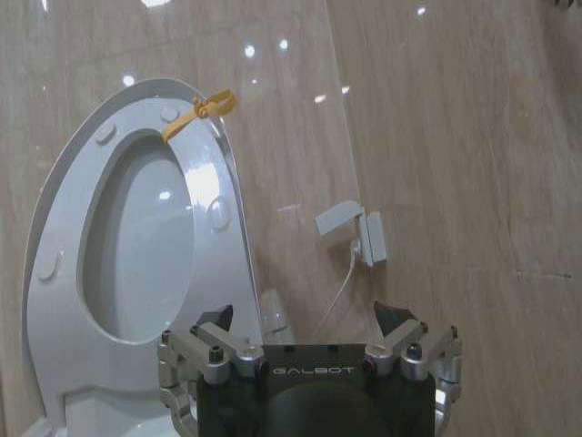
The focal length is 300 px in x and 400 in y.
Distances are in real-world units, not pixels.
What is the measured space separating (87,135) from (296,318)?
57.3 centimetres

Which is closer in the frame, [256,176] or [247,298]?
[247,298]

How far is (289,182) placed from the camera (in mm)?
849

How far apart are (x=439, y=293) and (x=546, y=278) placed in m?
0.207

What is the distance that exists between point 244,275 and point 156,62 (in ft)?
2.164

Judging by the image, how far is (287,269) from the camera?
0.822m

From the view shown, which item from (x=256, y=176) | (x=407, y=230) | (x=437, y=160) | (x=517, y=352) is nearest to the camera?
(x=517, y=352)

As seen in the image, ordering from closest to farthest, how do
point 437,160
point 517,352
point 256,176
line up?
point 517,352, point 437,160, point 256,176

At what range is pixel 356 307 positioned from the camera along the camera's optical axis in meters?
0.812

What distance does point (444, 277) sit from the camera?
465 millimetres

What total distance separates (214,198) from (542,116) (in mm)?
417

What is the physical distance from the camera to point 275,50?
0.886m

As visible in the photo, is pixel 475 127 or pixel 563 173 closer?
pixel 563 173

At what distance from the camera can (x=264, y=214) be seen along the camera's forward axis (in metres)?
0.836

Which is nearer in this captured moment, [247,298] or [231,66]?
[247,298]

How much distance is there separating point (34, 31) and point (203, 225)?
80.1 cm

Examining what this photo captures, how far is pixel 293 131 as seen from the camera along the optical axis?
86.6 centimetres

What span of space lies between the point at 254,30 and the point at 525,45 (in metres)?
0.766

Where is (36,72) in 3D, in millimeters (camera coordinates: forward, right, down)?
(815, -698, -314)

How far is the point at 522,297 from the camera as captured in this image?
313 mm

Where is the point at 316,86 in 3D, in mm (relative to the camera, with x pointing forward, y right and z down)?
(882, 75, -307)

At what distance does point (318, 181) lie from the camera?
85.4 centimetres

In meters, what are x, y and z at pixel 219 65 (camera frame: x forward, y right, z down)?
(0.871, -0.210, -0.351)
